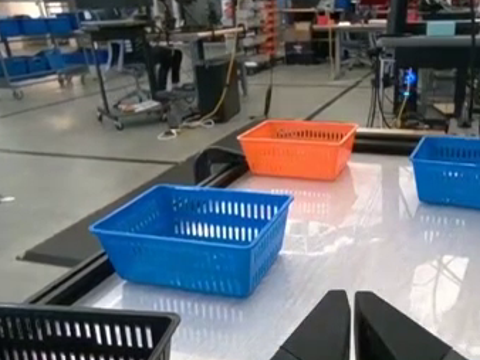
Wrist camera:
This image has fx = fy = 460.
Operator: Checking alignment with the blue basket at (183, 245): does the arm go left or right?
Robot: left
Operator: What is the distance between the camera and the blue basket at (183, 245)? In centimetres, please. Digits only.
Robot: 45.4
